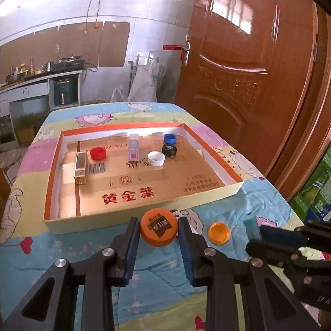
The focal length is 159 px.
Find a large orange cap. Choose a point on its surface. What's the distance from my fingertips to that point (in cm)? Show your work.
Where the fingertips would meet: pixel (159, 222), depth ~ 13.1 cm
Large orange cap: pixel (159, 226), depth ~ 11.6 cm
Forward = object depth - fingertip depth = 11.6 - 13.1 = -1.5 cm
Right of the fingertips ~ 0.0 cm
Down from the fingertips ~ 0.0 cm
Distance = sqrt(forward**2 + right**2 + down**2) = sqrt((-1.5)**2 + 0.0**2 + 0.0**2) = 1.5 cm
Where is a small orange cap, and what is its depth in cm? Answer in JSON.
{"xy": [219, 233], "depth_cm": 19.3}
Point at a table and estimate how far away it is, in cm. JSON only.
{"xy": [89, 248], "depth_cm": 15.9}
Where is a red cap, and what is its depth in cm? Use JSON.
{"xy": [97, 153], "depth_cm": 26.5}
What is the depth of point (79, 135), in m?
0.305
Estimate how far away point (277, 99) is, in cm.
42.5
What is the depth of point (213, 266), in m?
0.067
